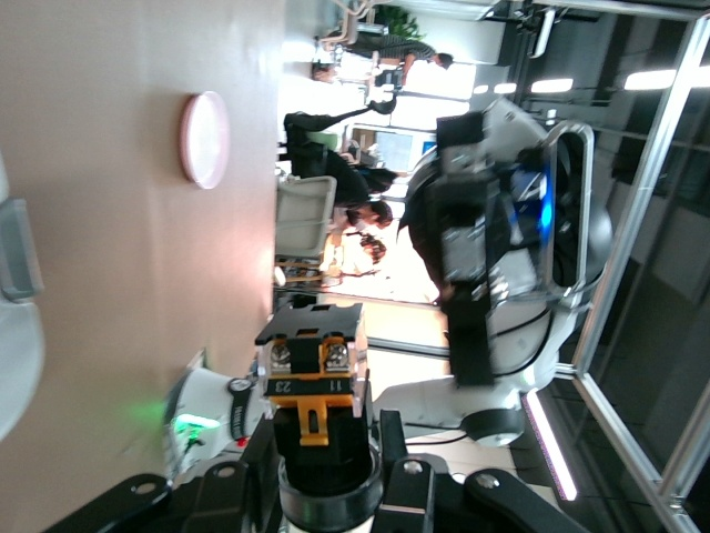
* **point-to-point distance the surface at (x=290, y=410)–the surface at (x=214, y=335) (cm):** 97.1
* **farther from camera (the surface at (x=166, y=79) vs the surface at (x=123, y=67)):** surface at (x=166, y=79)
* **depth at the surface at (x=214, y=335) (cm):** 103.3
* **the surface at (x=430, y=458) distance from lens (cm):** 12.5
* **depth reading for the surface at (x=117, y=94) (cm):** 56.2
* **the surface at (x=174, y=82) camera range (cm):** 69.9
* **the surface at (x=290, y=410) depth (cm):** 12.7
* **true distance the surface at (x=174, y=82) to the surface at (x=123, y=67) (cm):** 13.8
